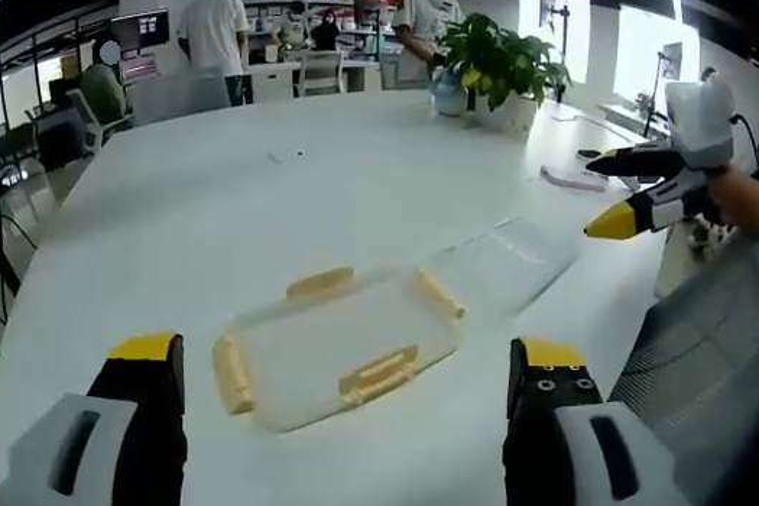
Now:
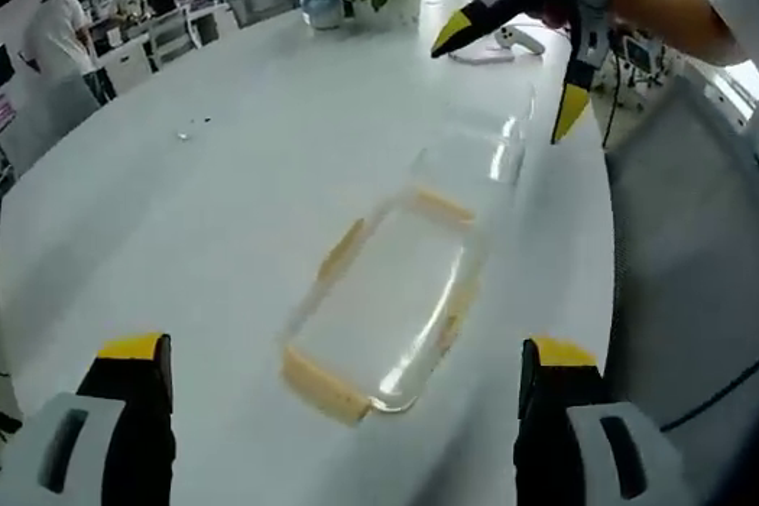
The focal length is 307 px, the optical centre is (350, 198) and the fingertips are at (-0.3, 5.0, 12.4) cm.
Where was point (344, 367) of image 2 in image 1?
[258, 369]
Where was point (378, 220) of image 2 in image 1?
[371, 282]
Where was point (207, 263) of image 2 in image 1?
[226, 252]
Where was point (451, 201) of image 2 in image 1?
[448, 294]
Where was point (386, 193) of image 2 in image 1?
[395, 263]
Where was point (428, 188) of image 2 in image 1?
[432, 277]
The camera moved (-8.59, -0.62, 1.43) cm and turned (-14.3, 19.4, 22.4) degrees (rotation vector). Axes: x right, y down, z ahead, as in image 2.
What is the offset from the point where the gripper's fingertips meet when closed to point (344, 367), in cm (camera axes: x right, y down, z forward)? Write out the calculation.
In image 1: (258, 369)
Lens distortion: large, but it mostly cancels out here
With the camera's turn undone = (258, 369) rotated by (14.3, -19.4, -22.4) degrees = (213, 336)
Disparity in x = 213 - 344 = -131 px
Pixels from centre = 213 - 350 = -137 px
Depth = (focal length × move right - pixels from centre × move ahead) / disparity = (307 × (-8.59) - (-137) × 1.43) / (-131) = (-2637.13 - (-195.91)) / (-131) = -2441.22 / (-131) = 18.6 cm
Right of the camera ≈ -0.4 cm
Down from the camera ≈ 11.4 cm
Offset = (right, down, depth) - fingertips = (-0.4, 11.4, 18.6) - (-0.3, 5.0, 12.4) = (-0.1, 6.4, 6.2) cm
Between the fingers? no
